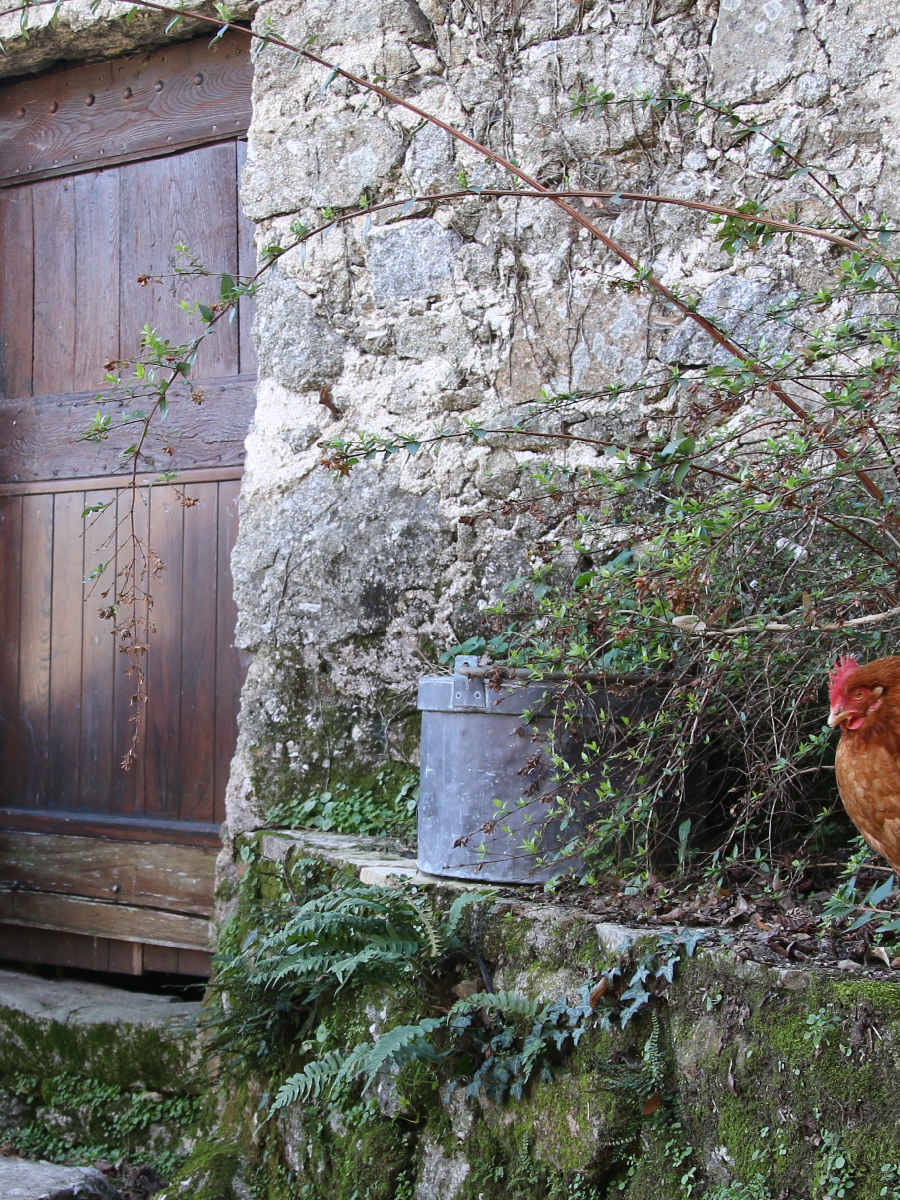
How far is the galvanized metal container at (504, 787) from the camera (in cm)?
275.8
